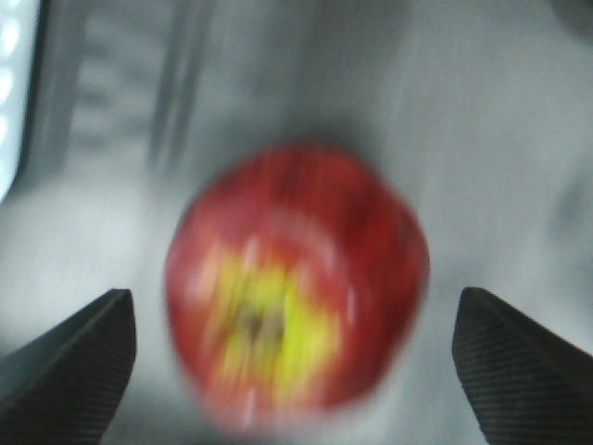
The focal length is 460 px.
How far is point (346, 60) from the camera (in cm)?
16.2
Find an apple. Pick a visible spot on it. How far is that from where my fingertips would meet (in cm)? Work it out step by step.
Where the fingertips would meet: at (297, 323), depth ≈ 12.0 cm
Apple: at (297, 266), depth ≈ 11.7 cm
Forward = object depth - fingertip depth = 11.7 - 12.0 = -0.3 cm
Right of the fingertips ≈ 0.0 cm
Down from the fingertips ≈ -1.5 cm
Total distance = √(forward² + right² + down²) = √((-0.3)² + 0.0² + (-1.5)²) = 1.5 cm
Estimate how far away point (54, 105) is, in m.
0.18
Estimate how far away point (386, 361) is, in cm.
13.2
